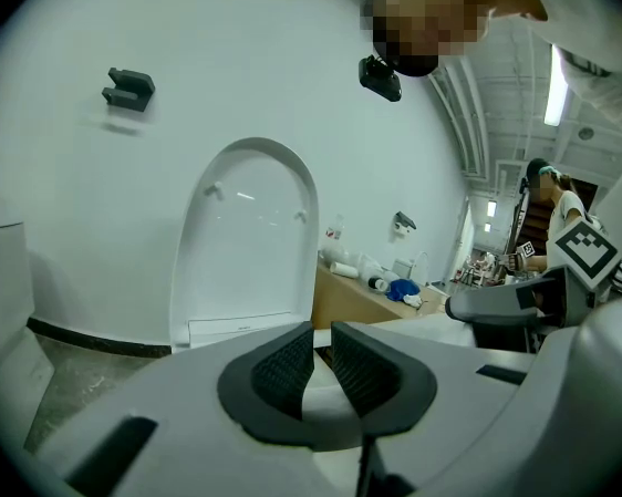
The actual distance between pixel (277, 265) and pixel (198, 219) is close to 23.9 centimetres.
The distance from the camera to pixel (227, 240) is 38.6 centimetres.
The segment joining pixel (261, 104) and pixel (324, 122) has a length of 31.7 centimetres.
